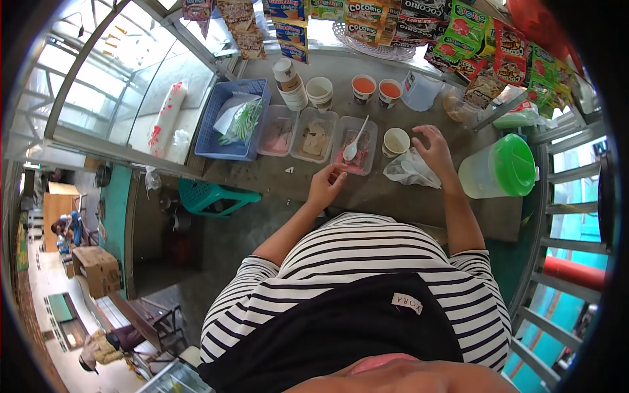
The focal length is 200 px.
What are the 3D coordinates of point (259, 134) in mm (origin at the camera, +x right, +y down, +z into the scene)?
(-155, -221, 622)

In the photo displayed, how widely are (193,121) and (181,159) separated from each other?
0.457ft

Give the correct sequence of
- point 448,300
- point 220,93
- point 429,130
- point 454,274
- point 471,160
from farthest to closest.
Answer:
point 220,93 → point 471,160 → point 429,130 → point 454,274 → point 448,300

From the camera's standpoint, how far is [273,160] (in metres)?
0.63

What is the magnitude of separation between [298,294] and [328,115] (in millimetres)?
562

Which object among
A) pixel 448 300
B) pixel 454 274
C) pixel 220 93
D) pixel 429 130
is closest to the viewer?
pixel 448 300

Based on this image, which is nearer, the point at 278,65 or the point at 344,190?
the point at 278,65

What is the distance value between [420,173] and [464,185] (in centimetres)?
17.6

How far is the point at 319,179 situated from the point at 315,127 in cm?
22.3

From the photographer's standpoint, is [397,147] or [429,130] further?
[397,147]

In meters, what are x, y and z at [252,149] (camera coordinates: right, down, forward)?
(-0.168, -0.167, 0.600)

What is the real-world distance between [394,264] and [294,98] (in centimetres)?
53.1

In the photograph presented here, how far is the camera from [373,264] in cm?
22.8

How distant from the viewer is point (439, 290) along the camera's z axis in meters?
0.18

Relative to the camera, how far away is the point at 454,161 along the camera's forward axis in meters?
0.58

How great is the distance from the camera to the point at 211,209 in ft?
4.73

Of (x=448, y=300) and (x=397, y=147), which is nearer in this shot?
(x=448, y=300)

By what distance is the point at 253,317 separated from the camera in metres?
0.20

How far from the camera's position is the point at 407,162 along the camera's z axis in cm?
55.5

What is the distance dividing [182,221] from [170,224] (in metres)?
0.13

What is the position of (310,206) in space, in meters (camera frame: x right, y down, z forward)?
(0.009, 0.009, 0.482)

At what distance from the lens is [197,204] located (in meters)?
1.12

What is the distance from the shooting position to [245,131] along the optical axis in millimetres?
558
